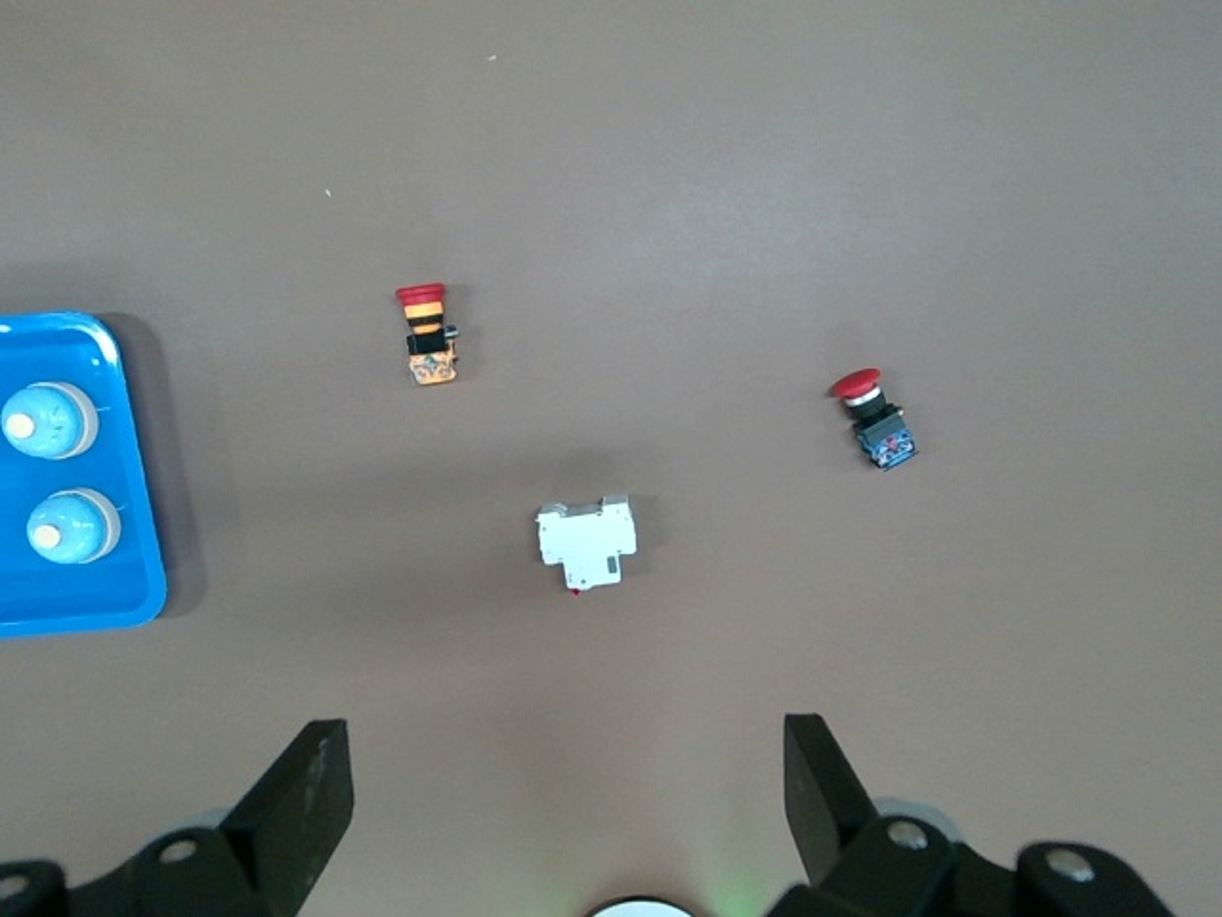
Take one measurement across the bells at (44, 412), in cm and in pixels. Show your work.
Actual span ≈ 6.0 cm
Edge pixels: (31, 385), (66, 455)
Apparent span = √((66 − 31)² + (455 − 385)²) = 78 px
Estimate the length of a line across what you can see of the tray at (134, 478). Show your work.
Actual span ≈ 26.7 cm
Edge pixels: (84, 314), (84, 631)
Apparent span = 631 − 314 = 317 px
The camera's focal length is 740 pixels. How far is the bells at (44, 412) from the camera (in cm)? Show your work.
Distance = focal length × actual span / apparent span = 740 × 6.0 / 78 = 56.9 cm
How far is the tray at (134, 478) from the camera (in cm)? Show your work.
Distance = focal length × actual span / apparent span = 740 × 26.7 / 317 = 62.3 cm
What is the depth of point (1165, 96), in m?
0.57
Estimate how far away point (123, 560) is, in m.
0.64
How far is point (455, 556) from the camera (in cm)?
64.0
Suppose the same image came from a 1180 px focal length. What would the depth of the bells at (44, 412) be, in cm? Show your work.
Distance = focal length × actual span / apparent span = 1180 × 6.0 / 78 = 90.8 cm
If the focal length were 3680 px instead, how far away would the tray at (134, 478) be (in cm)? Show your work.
Distance = focal length × actual span / apparent span = 3680 × 26.7 / 317 = 310.0 cm
